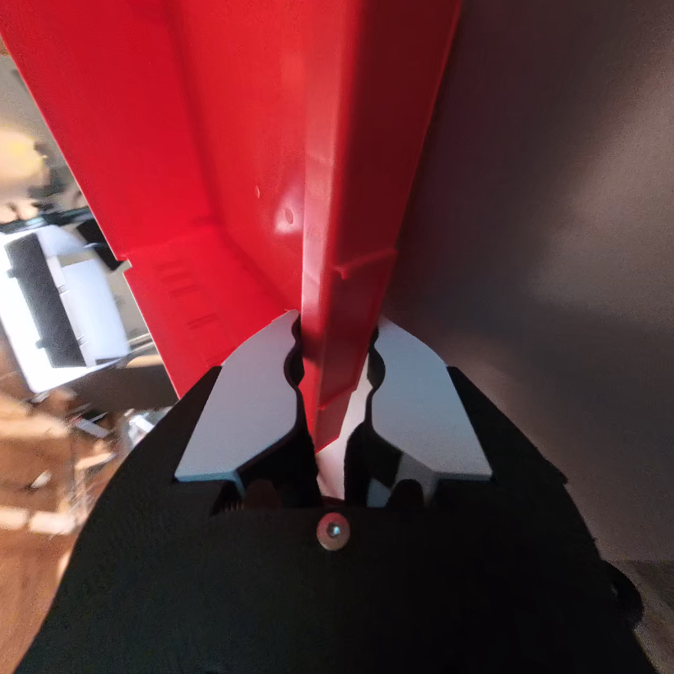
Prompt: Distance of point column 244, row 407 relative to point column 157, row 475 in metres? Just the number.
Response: 0.024

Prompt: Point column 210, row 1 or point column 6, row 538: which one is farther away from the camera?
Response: point column 6, row 538

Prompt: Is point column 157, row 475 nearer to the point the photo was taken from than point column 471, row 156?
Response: Yes.

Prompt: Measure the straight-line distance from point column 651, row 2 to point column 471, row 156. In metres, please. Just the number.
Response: 0.039

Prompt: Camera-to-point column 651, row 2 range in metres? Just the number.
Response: 0.049

